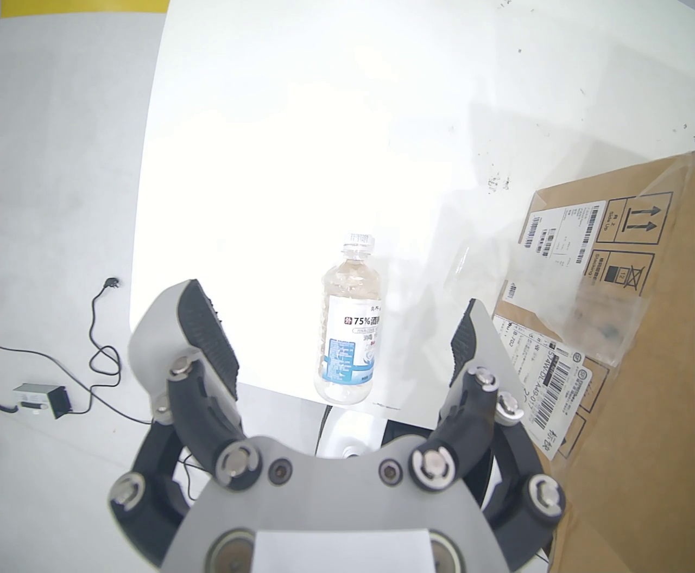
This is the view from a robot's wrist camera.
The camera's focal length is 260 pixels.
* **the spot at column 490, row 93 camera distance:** 266 millimeters
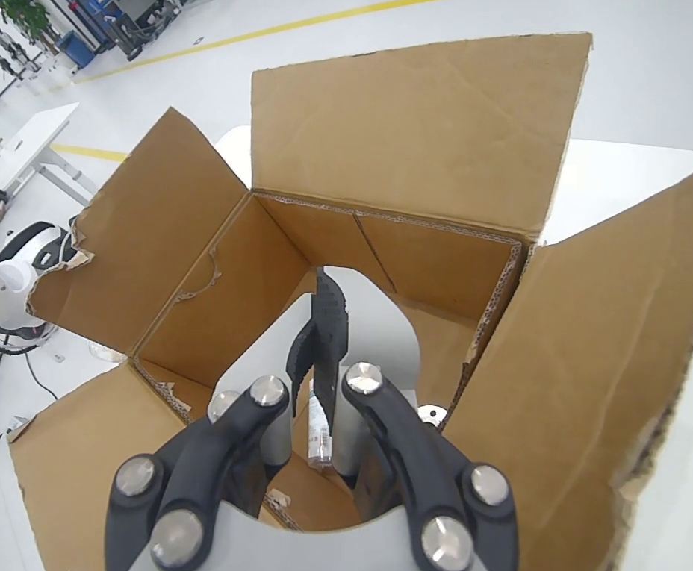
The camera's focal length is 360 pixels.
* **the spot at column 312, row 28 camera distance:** 2553 millimeters
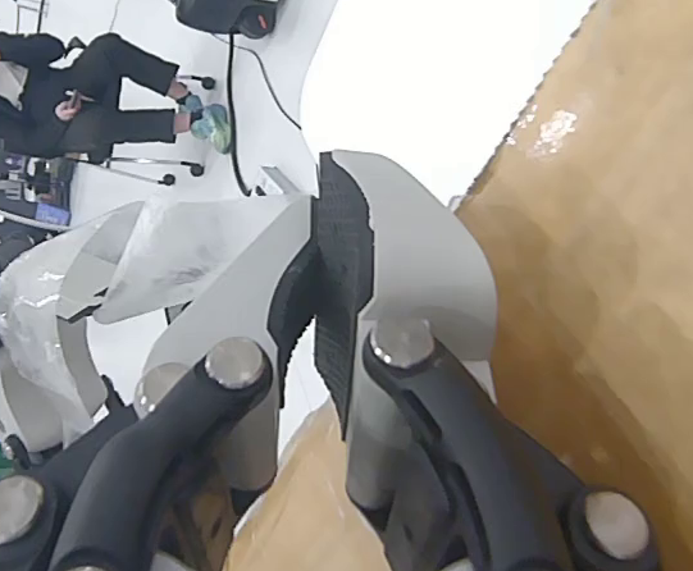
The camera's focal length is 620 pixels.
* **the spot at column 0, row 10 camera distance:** 5735 millimeters
